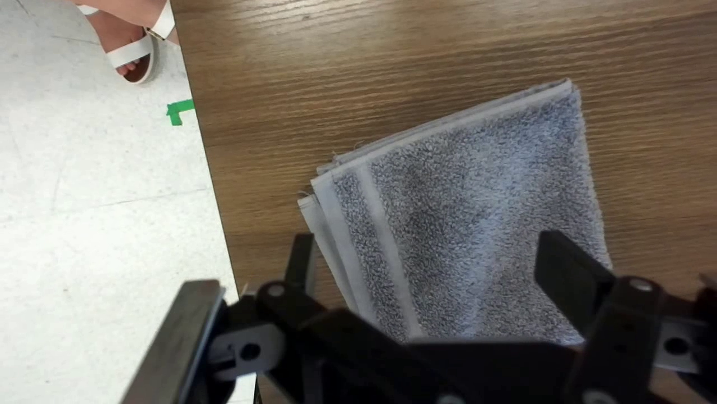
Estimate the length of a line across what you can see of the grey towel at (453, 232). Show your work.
True size ~ 19.1 cm
Endpoints: (326, 255), (598, 206)
Size in the image = sqrt((598 - 326)**2 + (255 - 206)**2) = 276 px
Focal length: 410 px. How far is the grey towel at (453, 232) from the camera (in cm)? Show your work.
Depth = focal length * true size / size in the image = 410 * 19.1 / 276 = 28.4 cm
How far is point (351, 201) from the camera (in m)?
0.29
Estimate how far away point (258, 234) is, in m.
0.31
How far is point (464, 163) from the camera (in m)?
0.27
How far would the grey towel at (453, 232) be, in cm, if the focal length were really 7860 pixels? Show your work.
Depth = focal length * true size / size in the image = 7860 * 19.1 / 276 = 543.9 cm
